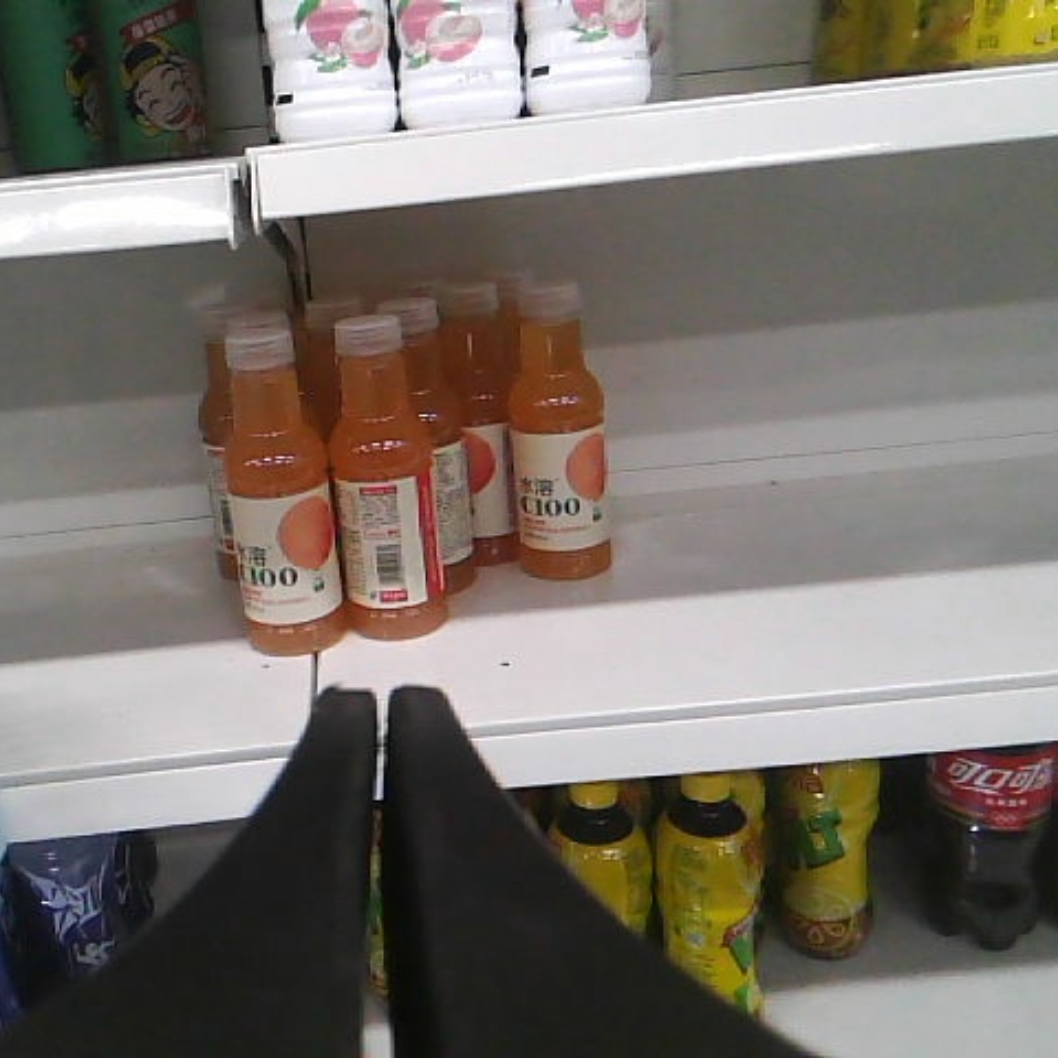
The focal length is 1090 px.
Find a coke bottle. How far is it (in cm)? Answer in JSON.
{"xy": [988, 794], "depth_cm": 73.4}
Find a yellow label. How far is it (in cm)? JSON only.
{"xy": [708, 880], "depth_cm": 66.8}
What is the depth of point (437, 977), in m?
0.067
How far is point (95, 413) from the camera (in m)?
0.861
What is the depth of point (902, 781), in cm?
83.7
